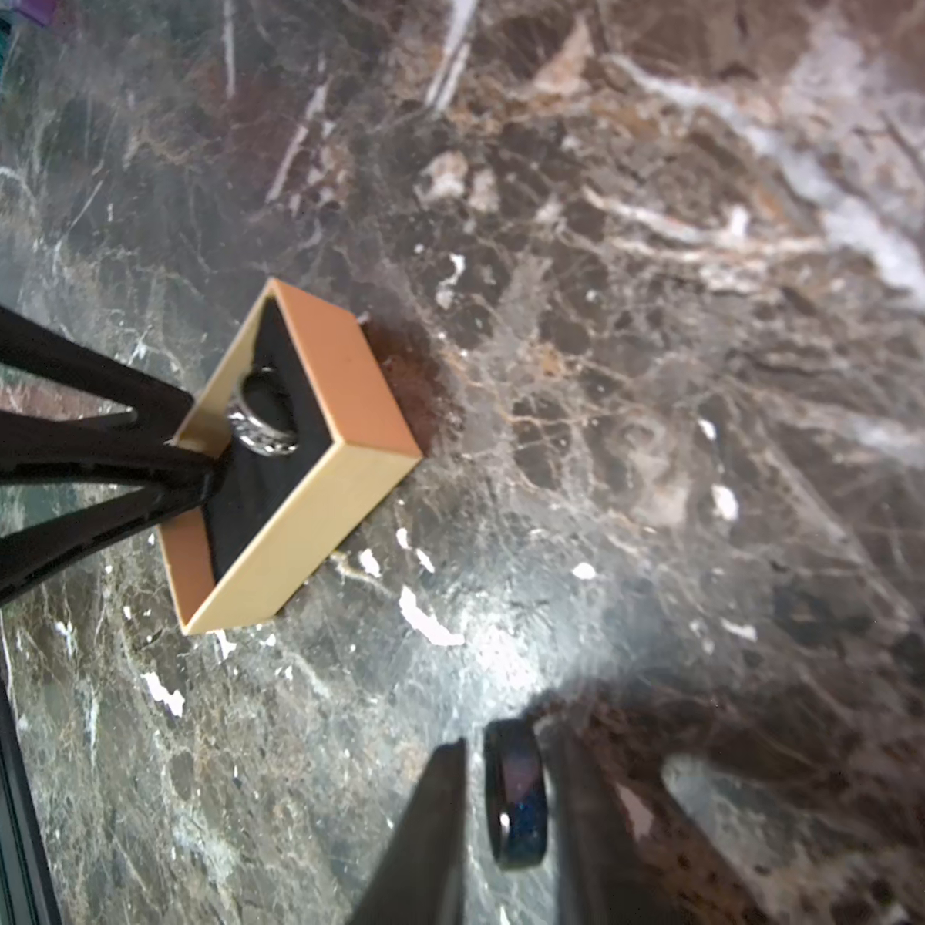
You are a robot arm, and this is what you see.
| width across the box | 8.5 centimetres |
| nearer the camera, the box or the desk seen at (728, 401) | The desk |
